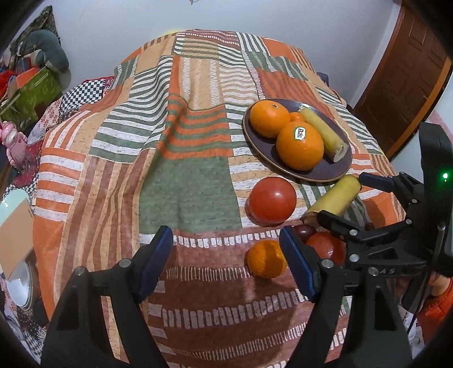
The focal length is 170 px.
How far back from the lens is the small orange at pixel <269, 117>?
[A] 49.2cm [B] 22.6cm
B
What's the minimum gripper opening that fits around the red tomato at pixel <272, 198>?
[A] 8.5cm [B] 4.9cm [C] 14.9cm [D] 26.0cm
B
